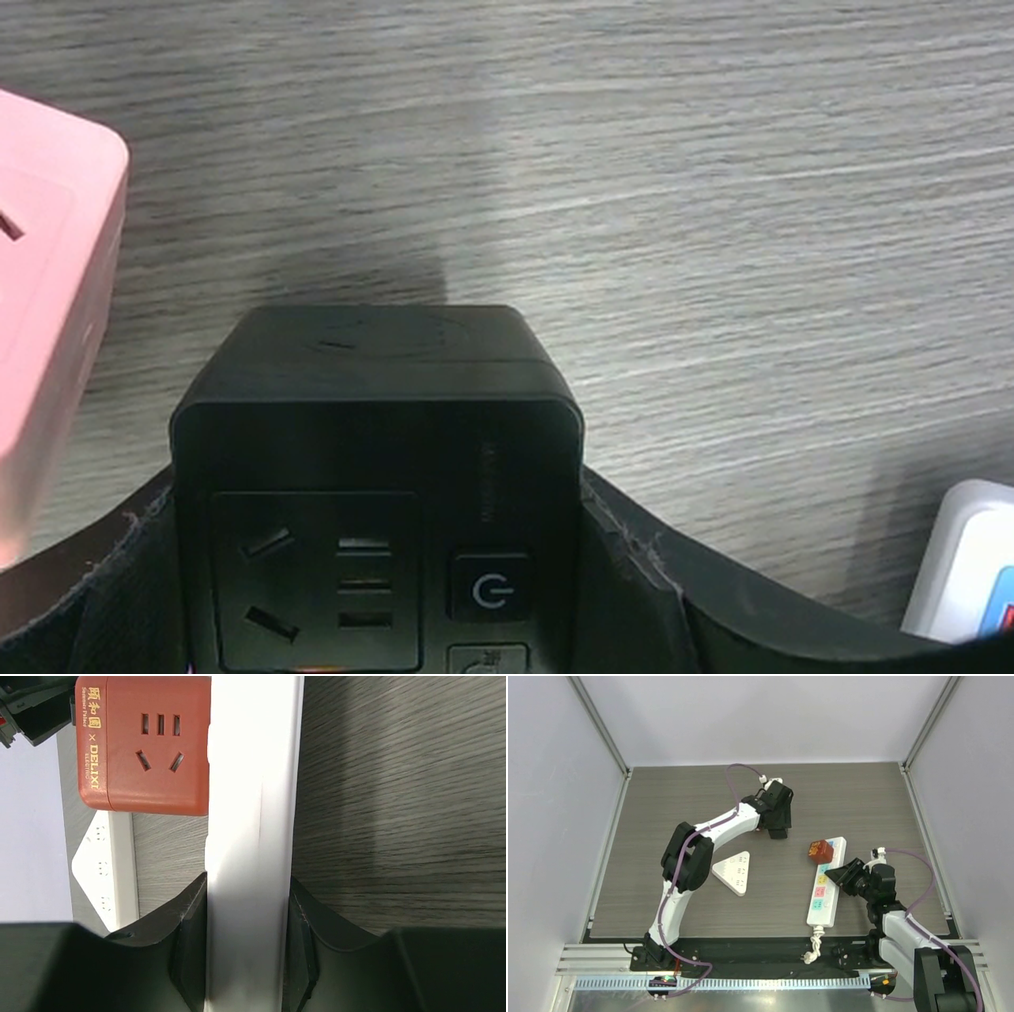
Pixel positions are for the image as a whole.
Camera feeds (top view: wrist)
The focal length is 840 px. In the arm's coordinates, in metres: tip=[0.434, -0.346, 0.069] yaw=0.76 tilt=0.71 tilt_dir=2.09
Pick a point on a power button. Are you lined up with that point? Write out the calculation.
Power button: pixel (491, 587)
Where the gripper would land if lowered vertically: (387, 475)
Error right in the image ~ 0.009 m
Error up in the image ~ -0.008 m
Image right, in the arm's axes = (cos(yaw), sin(yaw)) = (cos(0.76), sin(0.76)) = (0.725, 0.689)
Image up, in the arm's axes = (-sin(yaw), cos(yaw)) = (-0.689, 0.725)
Move = error right * image right + error up * image up = 0.009 * (0.725, 0.689) + (-0.008) * (-0.689, 0.725) = (0.012, 0.000) m
New position = tip + move = (0.434, -0.346) + (0.012, 0.000) = (0.446, -0.346) m
Distance to move = sqrt(0.012**2 + 0.000**2) = 0.012 m
Lined up (within 0.02 m)? 0.012 < 0.02, so yes
